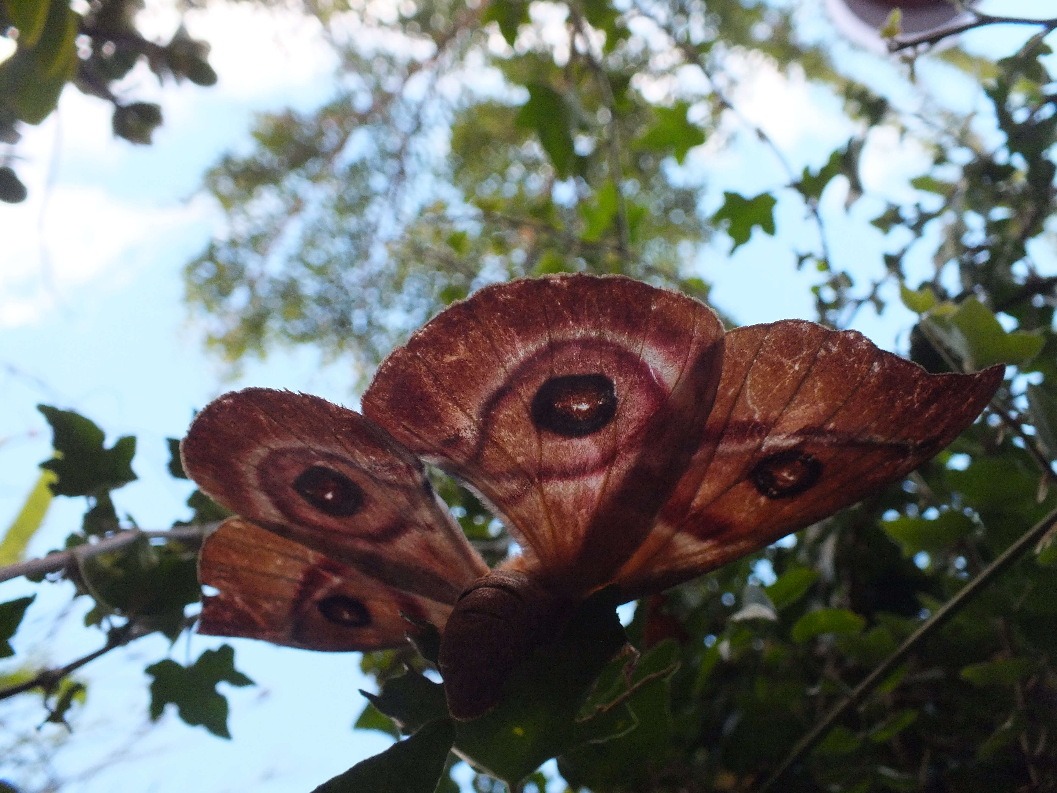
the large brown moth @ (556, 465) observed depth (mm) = 142
